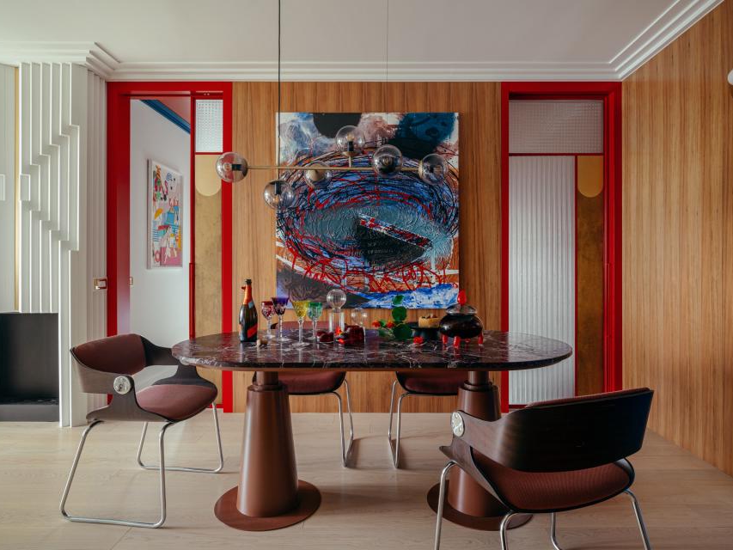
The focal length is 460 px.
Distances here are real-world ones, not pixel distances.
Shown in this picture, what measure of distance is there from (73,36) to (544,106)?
11.8 feet

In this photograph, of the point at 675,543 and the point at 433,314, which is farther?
the point at 433,314

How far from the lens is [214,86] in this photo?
3744mm

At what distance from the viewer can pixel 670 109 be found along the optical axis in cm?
305

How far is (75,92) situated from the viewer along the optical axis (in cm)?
349

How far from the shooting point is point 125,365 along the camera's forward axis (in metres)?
2.55

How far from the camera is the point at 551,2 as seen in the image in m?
2.79

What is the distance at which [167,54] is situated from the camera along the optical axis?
3.51 m

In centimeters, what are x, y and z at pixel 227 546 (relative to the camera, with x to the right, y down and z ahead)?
(-59, 115, 196)

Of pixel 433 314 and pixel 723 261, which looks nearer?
pixel 723 261

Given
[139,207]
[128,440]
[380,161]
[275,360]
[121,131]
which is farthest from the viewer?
[139,207]

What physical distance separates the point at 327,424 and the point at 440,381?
1125 millimetres

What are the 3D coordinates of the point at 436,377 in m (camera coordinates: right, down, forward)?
(0.42, 0.62, 2.79)

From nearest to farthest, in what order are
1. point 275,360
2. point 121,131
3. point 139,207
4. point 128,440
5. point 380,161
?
point 275,360, point 380,161, point 128,440, point 121,131, point 139,207

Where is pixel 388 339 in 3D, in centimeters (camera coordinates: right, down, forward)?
(12, 34, 242)

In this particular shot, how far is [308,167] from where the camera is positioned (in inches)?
100

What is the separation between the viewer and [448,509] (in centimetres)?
220

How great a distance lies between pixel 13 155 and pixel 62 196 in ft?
1.46

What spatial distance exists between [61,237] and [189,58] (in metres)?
1.66

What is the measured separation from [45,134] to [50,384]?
75.7 inches

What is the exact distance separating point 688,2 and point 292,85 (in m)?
2.73

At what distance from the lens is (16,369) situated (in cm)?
367

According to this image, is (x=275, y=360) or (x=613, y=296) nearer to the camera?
(x=275, y=360)
